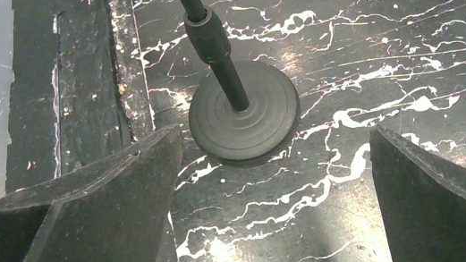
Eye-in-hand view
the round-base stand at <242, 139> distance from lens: 324 mm
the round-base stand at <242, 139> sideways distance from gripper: left 31 mm
